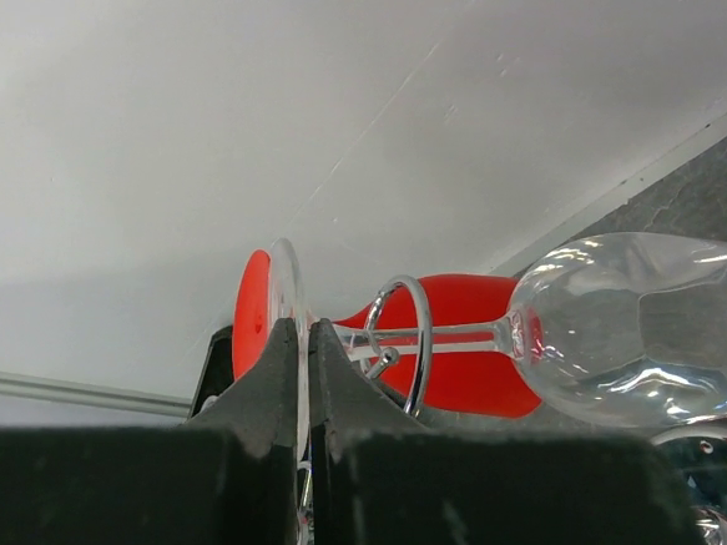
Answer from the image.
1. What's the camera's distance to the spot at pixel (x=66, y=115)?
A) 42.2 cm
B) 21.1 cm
A)
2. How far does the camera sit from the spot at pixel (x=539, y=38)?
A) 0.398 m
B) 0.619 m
A)
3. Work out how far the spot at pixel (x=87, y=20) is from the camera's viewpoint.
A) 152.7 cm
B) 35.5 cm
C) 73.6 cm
B)
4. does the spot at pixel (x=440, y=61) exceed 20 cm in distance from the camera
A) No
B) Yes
B)
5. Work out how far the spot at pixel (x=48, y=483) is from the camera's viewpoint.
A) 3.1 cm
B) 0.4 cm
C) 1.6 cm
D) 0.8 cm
A)
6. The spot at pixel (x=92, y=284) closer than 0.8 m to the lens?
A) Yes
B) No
A)
